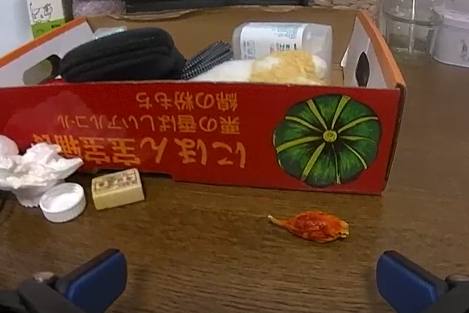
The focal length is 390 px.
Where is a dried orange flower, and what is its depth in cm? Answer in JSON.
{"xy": [312, 225], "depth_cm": 19.6}
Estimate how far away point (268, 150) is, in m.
0.22
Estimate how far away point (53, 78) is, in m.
0.36
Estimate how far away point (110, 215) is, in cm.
22.1
